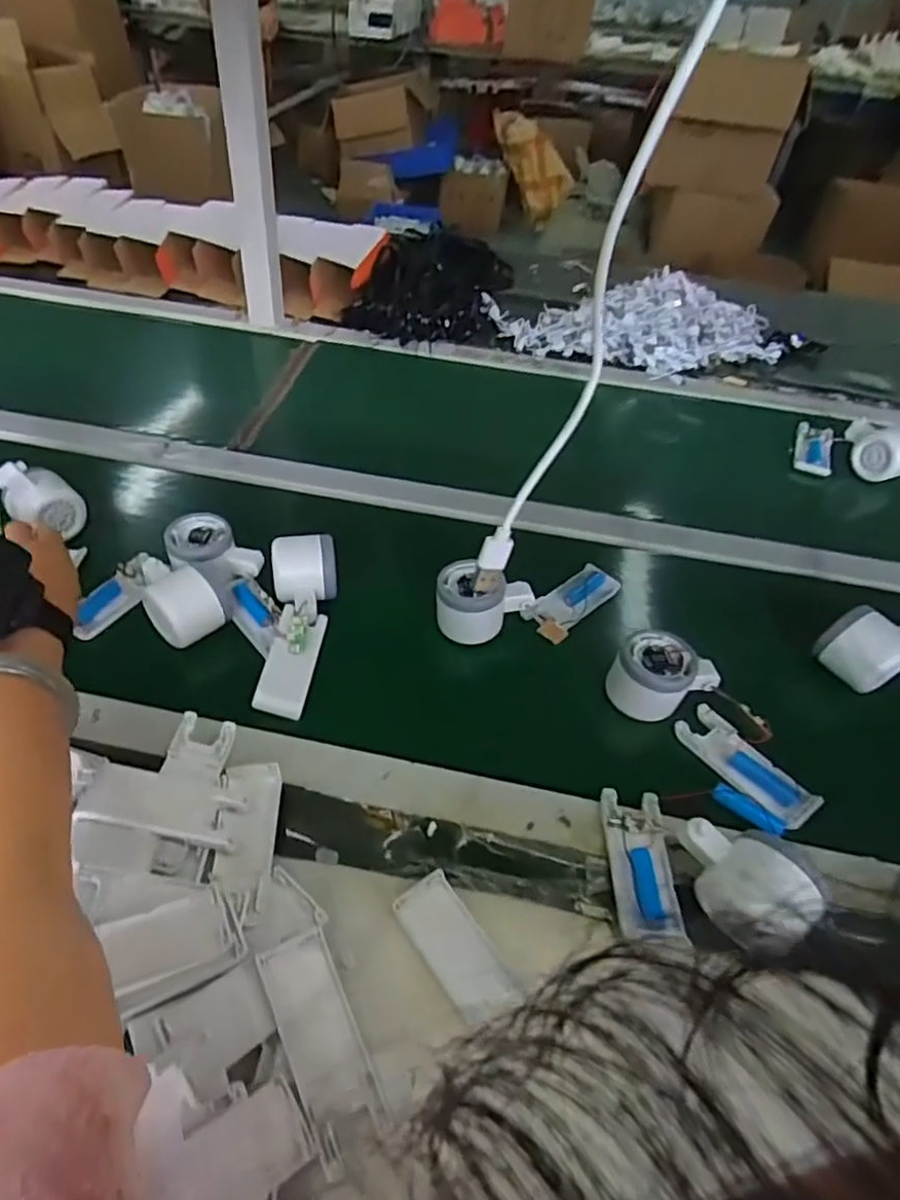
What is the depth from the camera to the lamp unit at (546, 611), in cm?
57.2
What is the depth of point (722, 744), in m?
0.467
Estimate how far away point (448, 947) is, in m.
0.374
